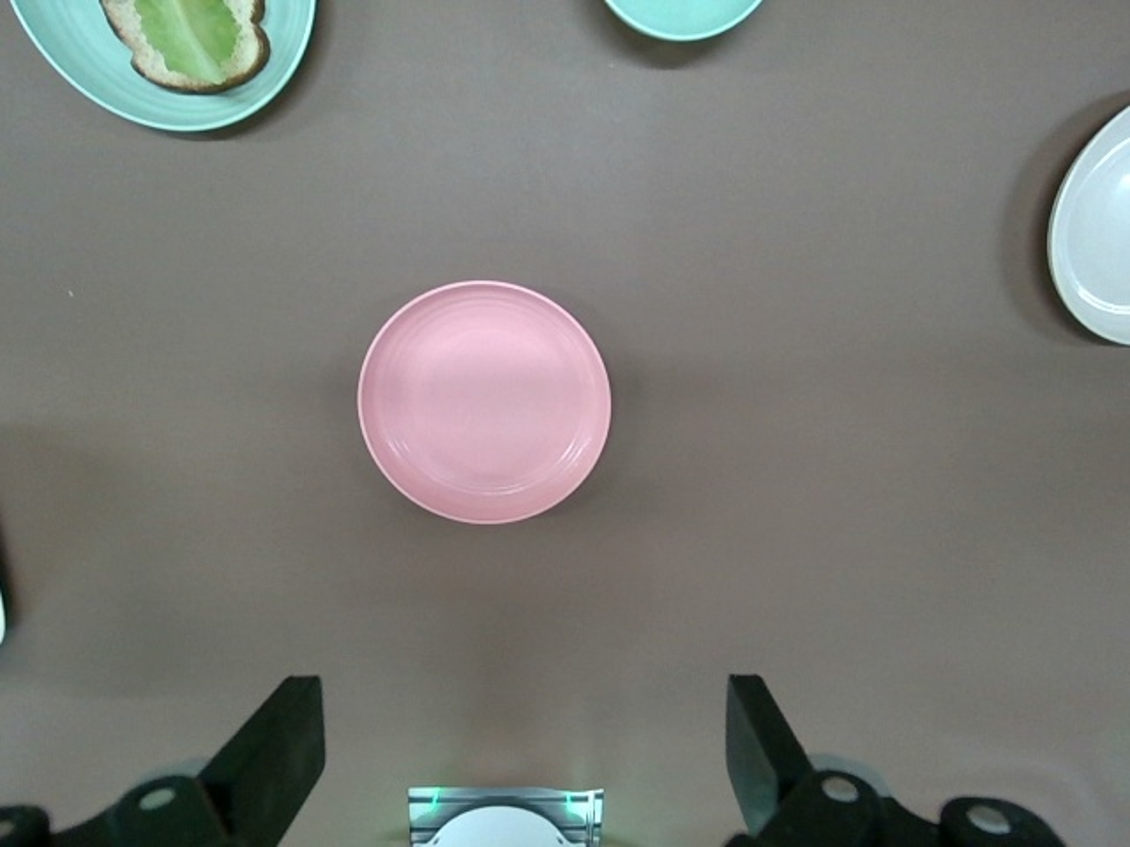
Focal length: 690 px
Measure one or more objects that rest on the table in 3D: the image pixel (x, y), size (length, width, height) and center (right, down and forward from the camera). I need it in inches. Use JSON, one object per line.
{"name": "pink plate", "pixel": [481, 401], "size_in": [7.7, 7.6, 0.7], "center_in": [-2.5, -0.6, 22.0]}

